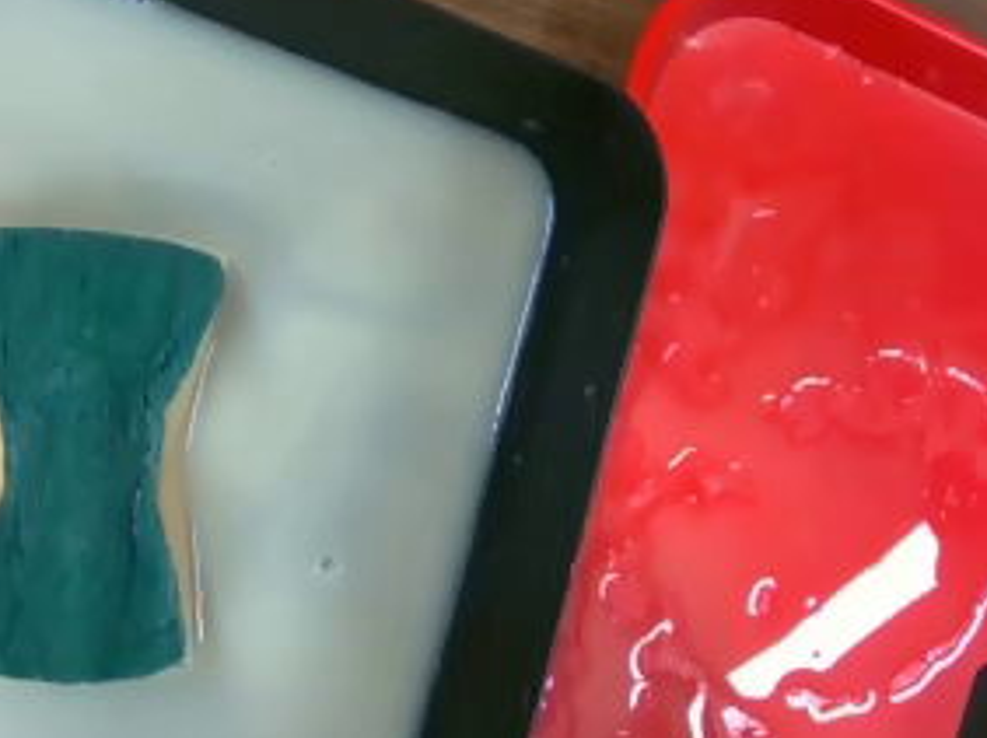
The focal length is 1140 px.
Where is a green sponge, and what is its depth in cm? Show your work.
Location: (82, 306)
Edges: (54, 681), (90, 231)
Apparent span = √((90 − 54)² + (681 − 231)²) = 451 px
Physical span ≈ 8.6 cm
Depth = focal length × physical span ÷ apparent span = 1140 × 8.6 ÷ 451 = 21.7 cm
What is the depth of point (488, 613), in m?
0.26
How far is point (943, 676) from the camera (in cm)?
32.5
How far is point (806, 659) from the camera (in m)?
0.31
